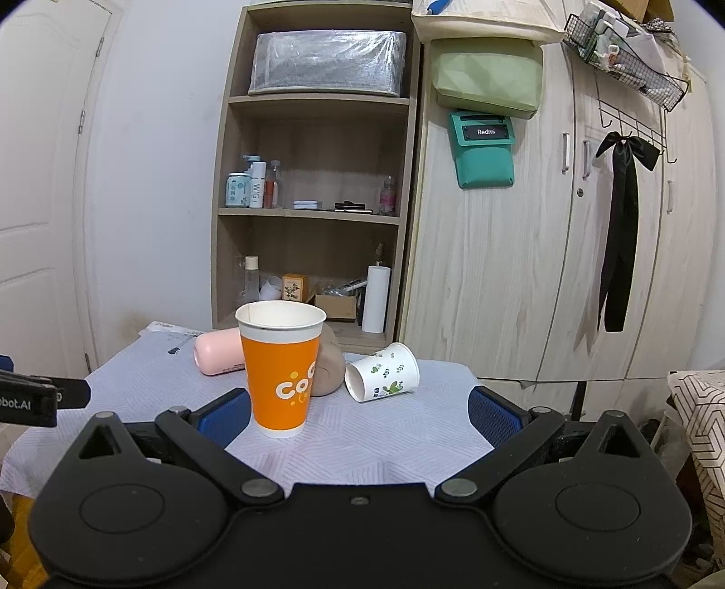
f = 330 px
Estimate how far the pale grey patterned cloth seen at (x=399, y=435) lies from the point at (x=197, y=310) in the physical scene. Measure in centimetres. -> about 112.0 centimetres
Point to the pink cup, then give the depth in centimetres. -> (x=218, y=357), 43.7 centimetres
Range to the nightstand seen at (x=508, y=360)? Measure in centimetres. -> nightstand not found
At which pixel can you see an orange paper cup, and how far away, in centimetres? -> (x=281, y=367), 31.2 centimetres
